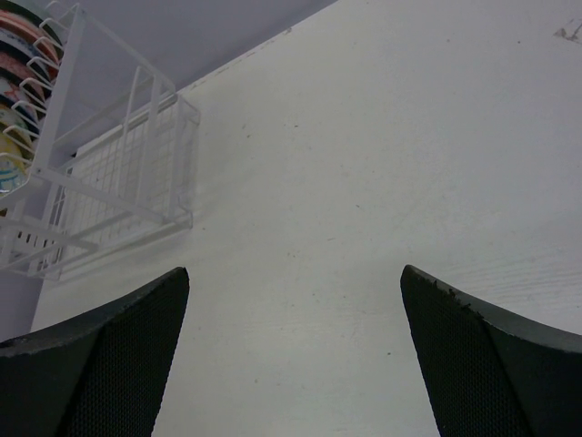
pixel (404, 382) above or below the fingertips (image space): Below.
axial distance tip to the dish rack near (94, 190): 237 mm.
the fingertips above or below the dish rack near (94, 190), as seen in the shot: Below.
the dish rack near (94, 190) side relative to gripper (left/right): Left.
